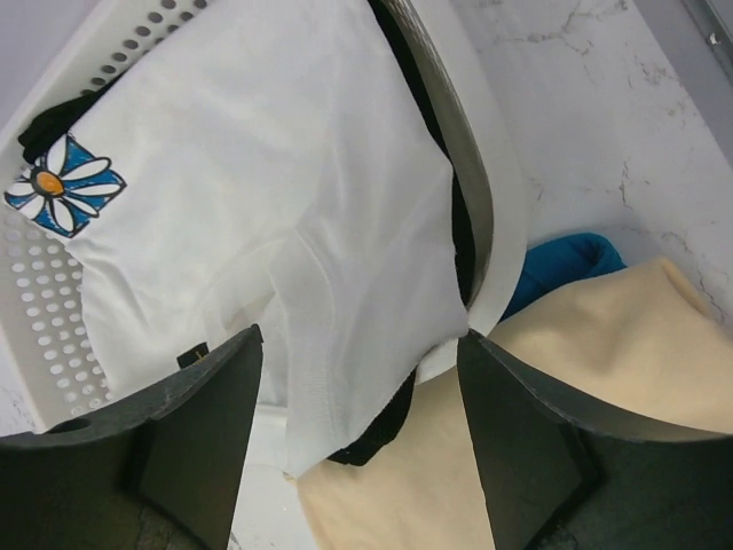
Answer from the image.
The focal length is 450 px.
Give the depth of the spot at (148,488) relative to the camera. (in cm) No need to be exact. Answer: 7
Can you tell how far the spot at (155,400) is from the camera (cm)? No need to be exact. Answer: 9
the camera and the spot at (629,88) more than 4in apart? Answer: yes
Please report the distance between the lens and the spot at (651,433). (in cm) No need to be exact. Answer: 6
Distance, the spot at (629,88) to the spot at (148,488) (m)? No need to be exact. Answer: 0.25
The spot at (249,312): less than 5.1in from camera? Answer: no
